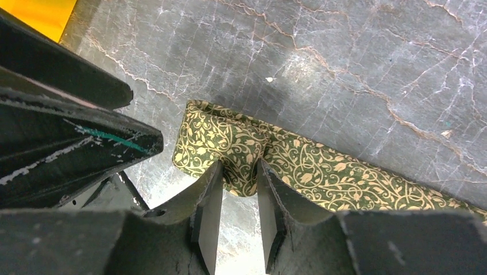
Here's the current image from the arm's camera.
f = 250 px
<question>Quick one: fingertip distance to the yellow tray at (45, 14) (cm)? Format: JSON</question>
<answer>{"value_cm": 22.5}</answer>
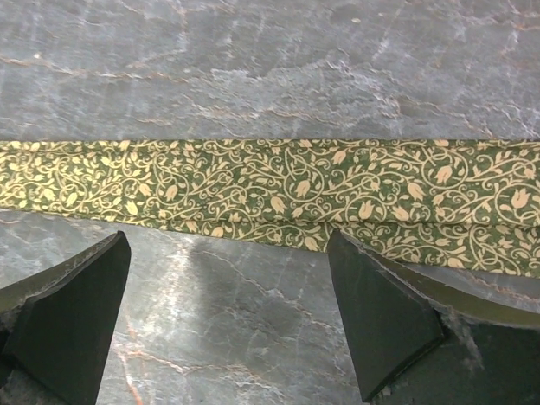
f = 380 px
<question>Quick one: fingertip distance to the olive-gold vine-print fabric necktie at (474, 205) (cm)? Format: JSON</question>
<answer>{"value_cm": 10.1}</answer>
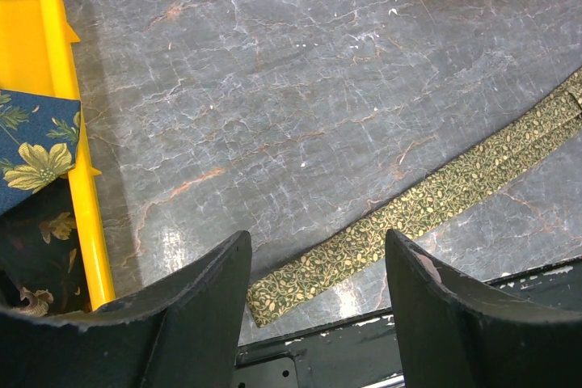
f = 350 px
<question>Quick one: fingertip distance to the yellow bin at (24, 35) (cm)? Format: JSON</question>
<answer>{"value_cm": 34.4}</answer>
